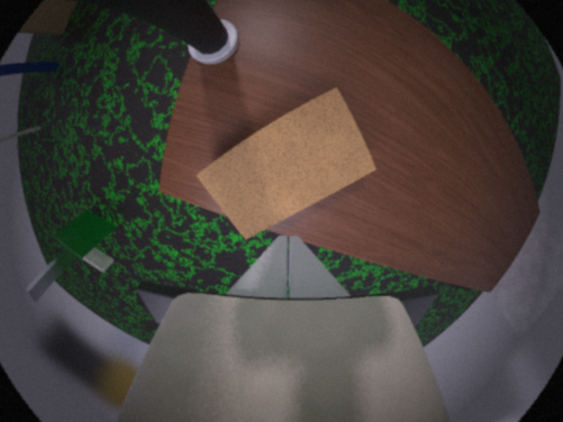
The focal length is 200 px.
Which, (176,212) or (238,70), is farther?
(176,212)

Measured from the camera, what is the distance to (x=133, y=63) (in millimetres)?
895

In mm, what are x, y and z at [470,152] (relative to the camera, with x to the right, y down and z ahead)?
(474, -149, 318)

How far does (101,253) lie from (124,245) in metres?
0.558

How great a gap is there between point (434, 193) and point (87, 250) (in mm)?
2228

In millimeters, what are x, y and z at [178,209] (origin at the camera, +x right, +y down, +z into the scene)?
(-827, -14, 1434)

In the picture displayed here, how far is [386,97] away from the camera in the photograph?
290 millimetres

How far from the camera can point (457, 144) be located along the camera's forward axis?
12.37 inches

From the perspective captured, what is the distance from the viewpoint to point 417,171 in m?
0.350

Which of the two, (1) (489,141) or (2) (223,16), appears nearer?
(2) (223,16)

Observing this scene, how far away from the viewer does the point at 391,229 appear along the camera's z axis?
0.413 meters

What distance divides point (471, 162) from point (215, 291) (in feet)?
7.006

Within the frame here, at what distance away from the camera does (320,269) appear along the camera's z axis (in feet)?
0.273

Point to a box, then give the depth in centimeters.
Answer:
[289,165], 27.6 centimeters

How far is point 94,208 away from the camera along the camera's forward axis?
143.4 centimetres

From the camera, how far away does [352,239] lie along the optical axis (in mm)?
424

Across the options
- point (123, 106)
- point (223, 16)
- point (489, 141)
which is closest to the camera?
point (223, 16)

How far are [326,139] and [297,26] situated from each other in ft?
0.745
